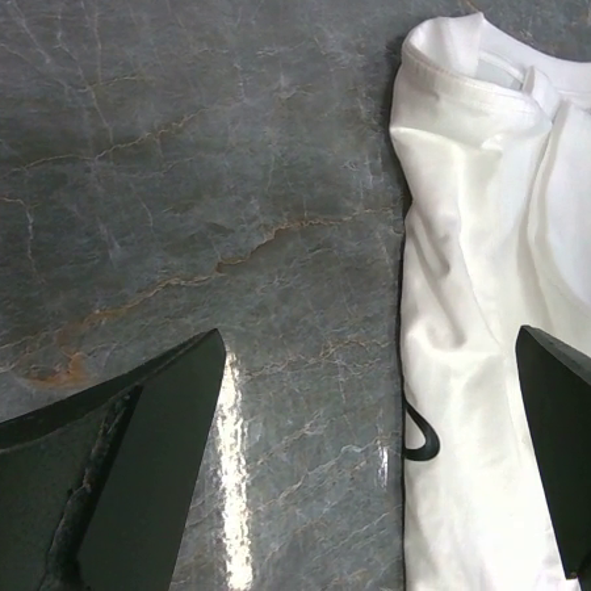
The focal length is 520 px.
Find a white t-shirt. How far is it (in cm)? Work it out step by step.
Position in the image: (552, 196)
Edges: (404, 552), (582, 64)
Span in the image = √((582 − 404)² + (552 − 64)²) = 519 px
Physical span ≈ 32.8 cm
Distance = focal length × physical span ÷ span in the image = 520 × 32.8 ÷ 519 = 32.9 cm
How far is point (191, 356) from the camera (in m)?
0.124
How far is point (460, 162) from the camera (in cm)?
26.1
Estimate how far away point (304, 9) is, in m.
0.236
